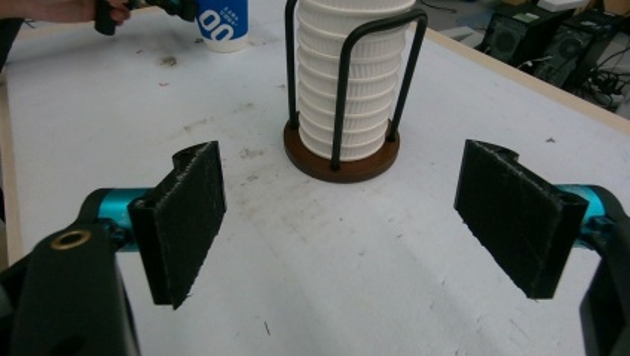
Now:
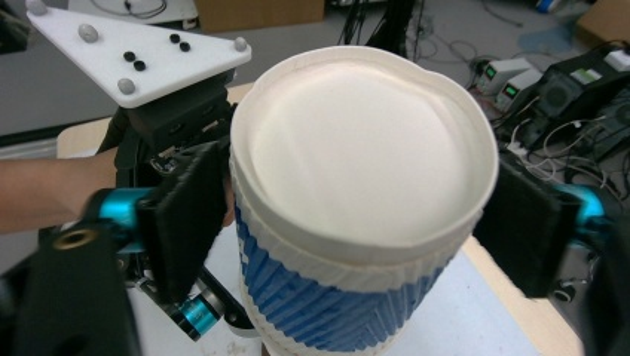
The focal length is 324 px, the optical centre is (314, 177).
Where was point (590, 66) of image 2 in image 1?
[527, 10]
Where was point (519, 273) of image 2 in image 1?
on the gripper
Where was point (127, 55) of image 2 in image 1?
out of view
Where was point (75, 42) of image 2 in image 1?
out of view
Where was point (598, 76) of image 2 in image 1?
[536, 16]
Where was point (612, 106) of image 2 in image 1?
[554, 44]
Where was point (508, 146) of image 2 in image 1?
hidden
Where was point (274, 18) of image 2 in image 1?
hidden
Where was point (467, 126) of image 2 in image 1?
out of view
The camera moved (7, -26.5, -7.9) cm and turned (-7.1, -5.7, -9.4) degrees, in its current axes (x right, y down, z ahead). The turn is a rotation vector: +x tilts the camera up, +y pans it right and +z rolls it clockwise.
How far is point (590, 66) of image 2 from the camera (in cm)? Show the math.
In image 1: (527, 10)
Lens distortion: small
With the camera's turn undone = (527, 10) rotated by (7.1, 5.7, 9.4) degrees = (628, -14)
Shift in y = -14 - 66 = -80 px
Pixels from centre = -14 - 177 = -191 px
Depth = (focal length × move down - pixels from centre × move ahead) / shift = (324 × (-26.5) - (-191) × (-7.9)) / (-80) = (-8586 - 1508.9) / (-80) = -10094.9 / (-80) = 126.2 cm
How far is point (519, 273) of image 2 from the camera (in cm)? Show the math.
In image 1: it moves with the camera, so can't triangulate
Depth ≈ 8.2 cm
